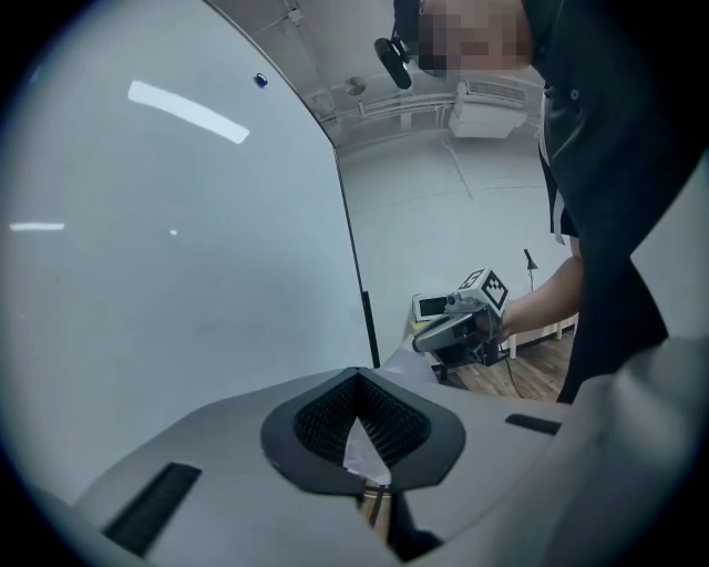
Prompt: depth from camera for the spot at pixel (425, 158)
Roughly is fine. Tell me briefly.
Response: It's 177 centimeters away.

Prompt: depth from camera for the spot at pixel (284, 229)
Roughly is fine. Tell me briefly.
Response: It's 21 centimeters away.

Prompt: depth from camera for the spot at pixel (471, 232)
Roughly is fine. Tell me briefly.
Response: It's 171 centimeters away.

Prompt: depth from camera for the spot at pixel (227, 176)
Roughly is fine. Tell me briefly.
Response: It's 13 centimeters away.

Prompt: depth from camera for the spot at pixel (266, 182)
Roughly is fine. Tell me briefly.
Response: It's 18 centimeters away.

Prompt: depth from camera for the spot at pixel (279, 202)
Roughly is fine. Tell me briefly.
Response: It's 21 centimeters away.

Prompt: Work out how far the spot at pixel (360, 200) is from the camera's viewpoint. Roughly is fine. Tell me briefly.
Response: About 196 centimeters.

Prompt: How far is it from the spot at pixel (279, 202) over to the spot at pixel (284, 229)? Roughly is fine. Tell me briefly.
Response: It comes to 4 centimeters.

